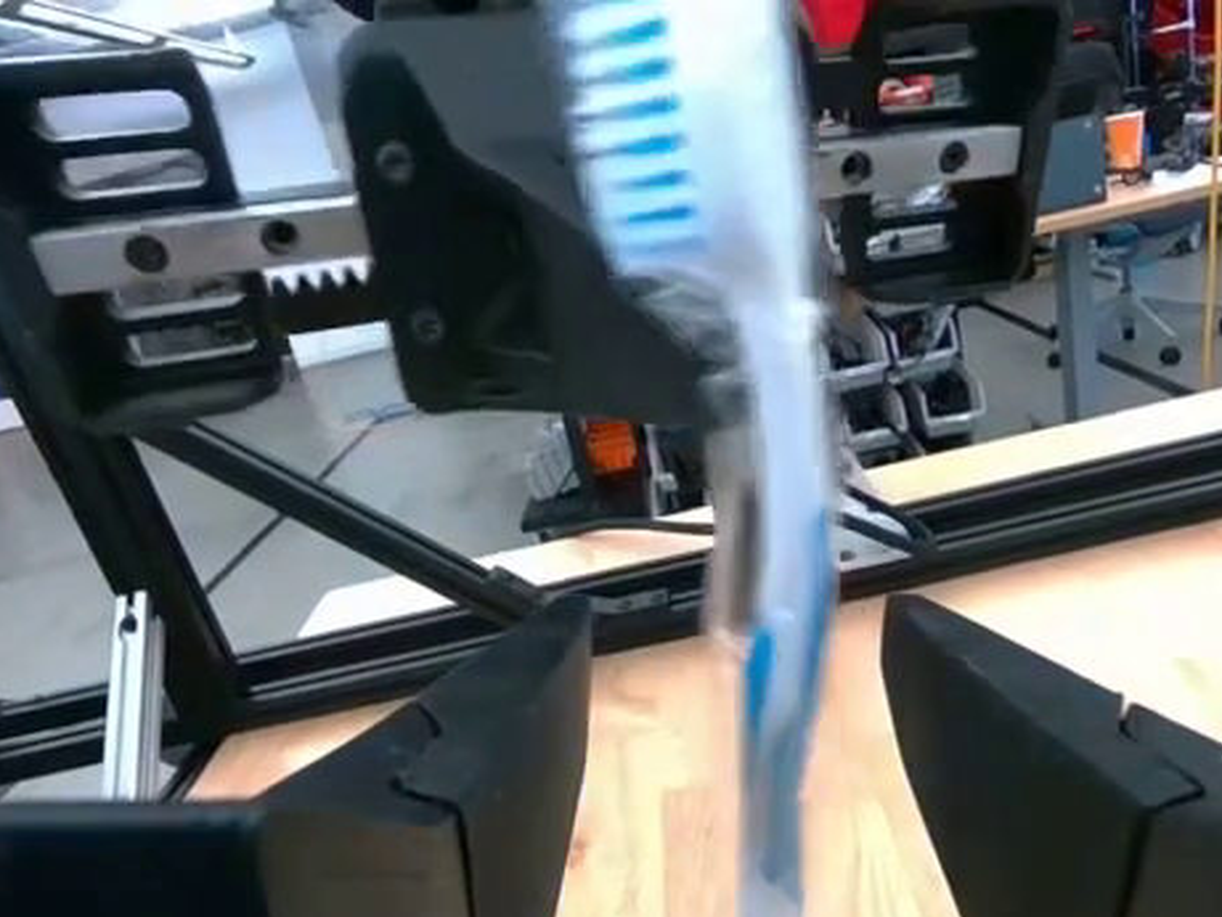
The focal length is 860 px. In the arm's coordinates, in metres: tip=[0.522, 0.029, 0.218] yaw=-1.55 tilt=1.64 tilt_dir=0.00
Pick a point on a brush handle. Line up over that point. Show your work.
Brush handle: pixel (770, 568)
Where the gripper would land: (736, 624)
Offset right in the picture ≈ 0.006 m
Offset up in the picture ≈ -0.022 m (measured in the arm's xy plane; from this camera angle, the point appears above the landing spot)
Picture right, in the arm's axes = (cos(yaw), sin(yaw)) = (cos(-1.55), sin(-1.55)) = (0.021, -1.000)
Picture up, in the arm's axes = (-sin(yaw), cos(yaw)) = (1.000, 0.021)
Move = offset right × picture right + offset up × picture up = 0.006 × (0.021, -1.000) + (-0.022) × (1.000, 0.021) = (-0.022, -0.006) m
New position = tip + move = (0.522, 0.029) + (-0.022, -0.006) = (0.500, 0.023) m
Length of the move = √((-0.022)² + (-0.006)²) = 0.023 m
Lined up already (within 0.02 m)? 0.023 ≥ 0.02, so no
